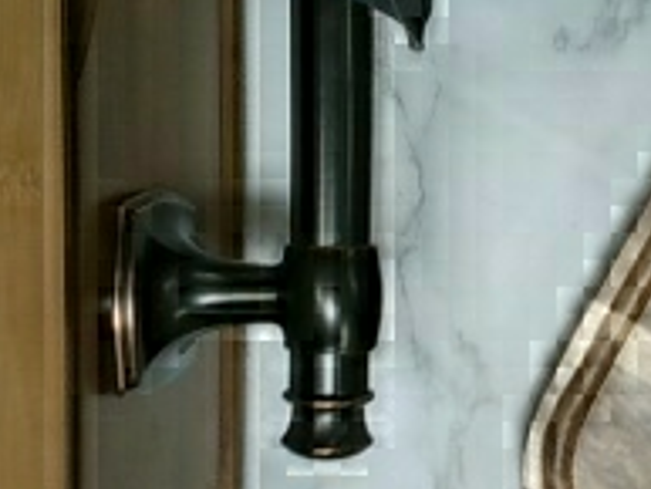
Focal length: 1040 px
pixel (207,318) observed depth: 27.7 cm.
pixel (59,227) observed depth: 23.8 cm.
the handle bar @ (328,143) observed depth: 26.7 cm.
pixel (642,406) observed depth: 31.7 cm.
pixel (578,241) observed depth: 33.2 cm.
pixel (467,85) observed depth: 33.8 cm.
